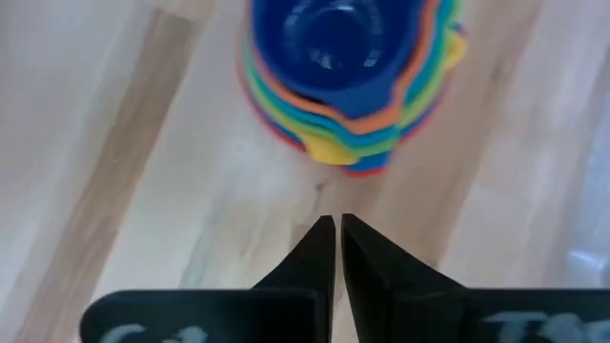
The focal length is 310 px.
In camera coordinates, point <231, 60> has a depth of 17.6 cm.
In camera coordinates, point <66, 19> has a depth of 17.7 cm.
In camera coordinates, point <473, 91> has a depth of 17.5 cm.
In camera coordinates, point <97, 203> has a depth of 17.5 cm.
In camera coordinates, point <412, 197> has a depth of 17.4 cm.
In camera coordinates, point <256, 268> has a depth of 17.4 cm.
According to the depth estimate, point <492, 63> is 17.5 cm from the camera.
